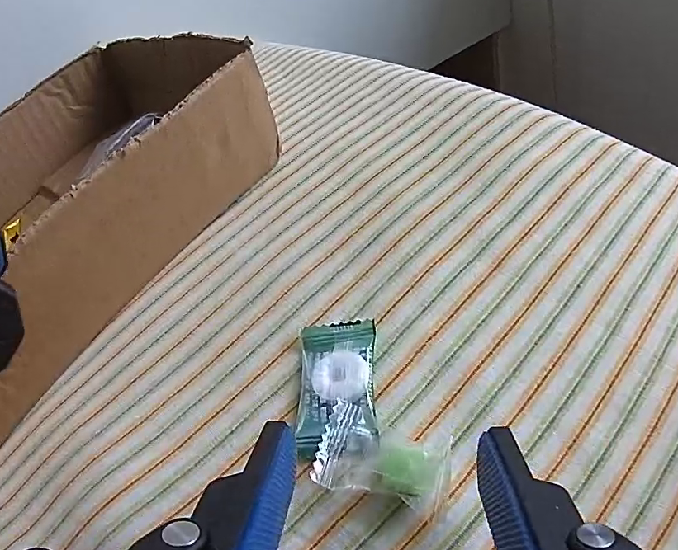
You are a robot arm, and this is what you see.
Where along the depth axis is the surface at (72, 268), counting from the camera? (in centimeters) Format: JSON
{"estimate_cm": 16.6}

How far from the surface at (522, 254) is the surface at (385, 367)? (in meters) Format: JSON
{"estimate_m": 0.065}

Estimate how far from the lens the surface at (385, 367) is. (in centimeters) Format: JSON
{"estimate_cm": 15.6}

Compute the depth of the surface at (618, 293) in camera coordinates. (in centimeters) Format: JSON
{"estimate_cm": 15.4}

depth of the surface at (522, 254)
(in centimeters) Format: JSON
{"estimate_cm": 17.4}

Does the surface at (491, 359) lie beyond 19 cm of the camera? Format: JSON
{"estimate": false}

